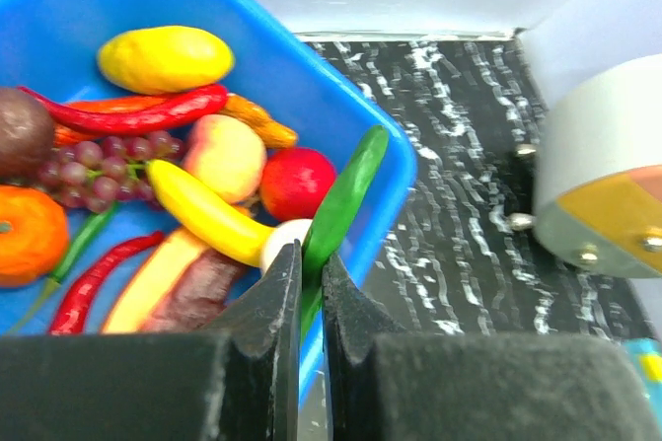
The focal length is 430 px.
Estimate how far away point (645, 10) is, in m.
0.646
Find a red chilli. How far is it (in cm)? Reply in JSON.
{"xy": [68, 322], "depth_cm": 29.8}
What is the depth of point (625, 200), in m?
0.459
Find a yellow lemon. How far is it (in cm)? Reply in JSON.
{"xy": [170, 58], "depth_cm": 34.4}
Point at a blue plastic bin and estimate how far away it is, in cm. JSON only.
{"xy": [19, 34], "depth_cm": 28.8}
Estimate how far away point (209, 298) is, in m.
0.353
